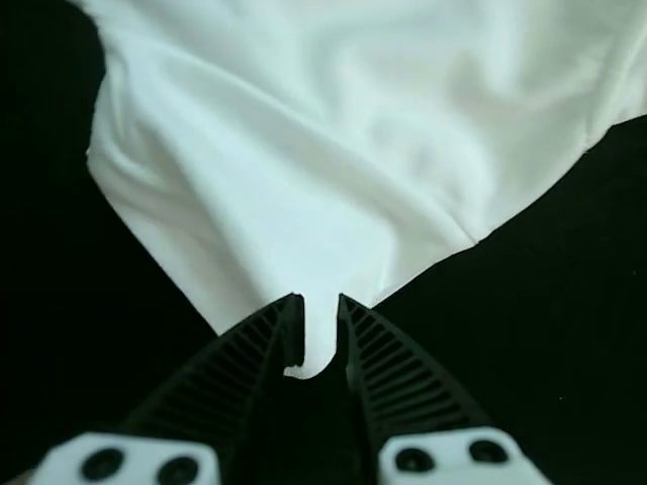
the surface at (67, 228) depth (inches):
6.7
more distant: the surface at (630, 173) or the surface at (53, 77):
surface at (630, 173)
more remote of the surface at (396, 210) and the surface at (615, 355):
surface at (615, 355)
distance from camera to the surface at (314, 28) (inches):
6.2
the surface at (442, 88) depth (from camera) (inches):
6.5
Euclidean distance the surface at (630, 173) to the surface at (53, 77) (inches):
8.9
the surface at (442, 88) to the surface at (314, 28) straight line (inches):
2.0
